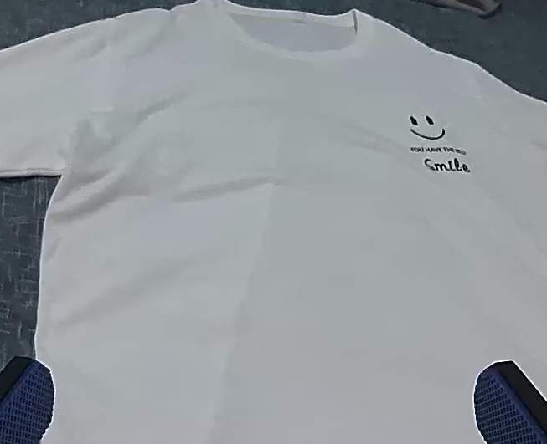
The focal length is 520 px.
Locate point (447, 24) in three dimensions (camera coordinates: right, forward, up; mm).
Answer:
(261, 694, 292)

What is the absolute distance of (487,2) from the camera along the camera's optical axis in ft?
2.51

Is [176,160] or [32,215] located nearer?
[32,215]

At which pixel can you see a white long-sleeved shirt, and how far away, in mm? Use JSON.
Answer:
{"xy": [303, 267], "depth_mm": 354}

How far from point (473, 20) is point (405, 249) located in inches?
21.21

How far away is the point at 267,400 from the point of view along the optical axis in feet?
0.95

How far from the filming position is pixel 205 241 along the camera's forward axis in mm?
346

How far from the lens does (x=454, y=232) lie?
414mm

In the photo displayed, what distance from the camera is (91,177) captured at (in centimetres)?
33.6

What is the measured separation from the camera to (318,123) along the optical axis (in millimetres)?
453

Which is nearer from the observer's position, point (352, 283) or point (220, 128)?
point (352, 283)

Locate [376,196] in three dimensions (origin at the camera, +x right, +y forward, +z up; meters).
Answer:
(0.084, 0.415, 0.021)

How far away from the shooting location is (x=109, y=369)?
27.7 cm

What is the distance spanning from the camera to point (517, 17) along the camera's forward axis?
81.6 centimetres

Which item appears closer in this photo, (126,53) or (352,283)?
(352,283)

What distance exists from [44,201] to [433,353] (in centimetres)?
28.9

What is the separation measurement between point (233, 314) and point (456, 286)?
0.581ft
